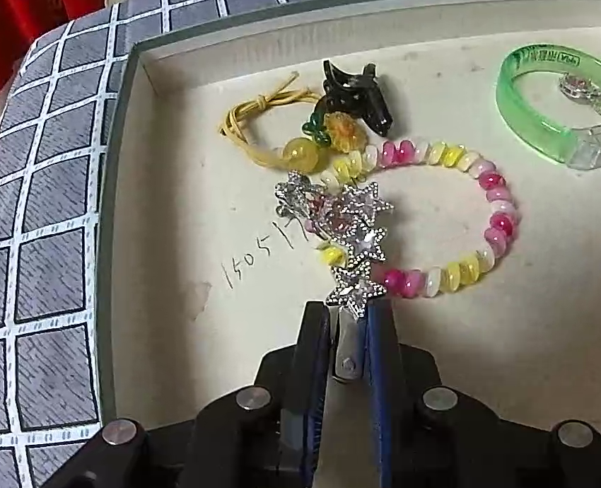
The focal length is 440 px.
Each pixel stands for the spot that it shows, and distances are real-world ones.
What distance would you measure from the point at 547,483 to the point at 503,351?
0.207 feet

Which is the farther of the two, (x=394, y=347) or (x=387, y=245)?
(x=387, y=245)

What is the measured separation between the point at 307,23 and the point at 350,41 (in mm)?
24

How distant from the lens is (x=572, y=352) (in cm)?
11.6

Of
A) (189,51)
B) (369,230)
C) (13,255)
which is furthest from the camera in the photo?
(189,51)

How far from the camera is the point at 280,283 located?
0.14 metres

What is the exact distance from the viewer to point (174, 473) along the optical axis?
0.237 ft

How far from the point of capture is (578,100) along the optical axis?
0.17m

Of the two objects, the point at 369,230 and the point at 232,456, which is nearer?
the point at 232,456

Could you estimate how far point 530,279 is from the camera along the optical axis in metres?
0.13

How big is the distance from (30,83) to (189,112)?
14.1cm

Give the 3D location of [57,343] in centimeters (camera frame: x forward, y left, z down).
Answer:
(14.4, 9.2, 3.9)

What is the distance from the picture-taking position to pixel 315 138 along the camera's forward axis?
0.511 ft

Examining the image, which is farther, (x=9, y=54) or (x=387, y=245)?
(x=9, y=54)

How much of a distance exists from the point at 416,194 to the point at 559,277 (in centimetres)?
6.0

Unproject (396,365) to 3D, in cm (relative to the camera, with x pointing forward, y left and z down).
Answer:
(9.2, -2.1, 2.7)

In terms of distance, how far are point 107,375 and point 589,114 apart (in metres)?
0.22

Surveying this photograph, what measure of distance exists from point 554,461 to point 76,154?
0.717 feet

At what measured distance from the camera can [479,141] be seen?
16.4 centimetres

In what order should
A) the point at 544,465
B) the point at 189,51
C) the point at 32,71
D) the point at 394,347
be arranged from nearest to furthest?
the point at 544,465 < the point at 394,347 < the point at 189,51 < the point at 32,71

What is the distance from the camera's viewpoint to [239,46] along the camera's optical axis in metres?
0.19

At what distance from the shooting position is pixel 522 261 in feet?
0.44

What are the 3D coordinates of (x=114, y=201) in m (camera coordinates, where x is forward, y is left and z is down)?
(0.137, 0.063, -0.013)
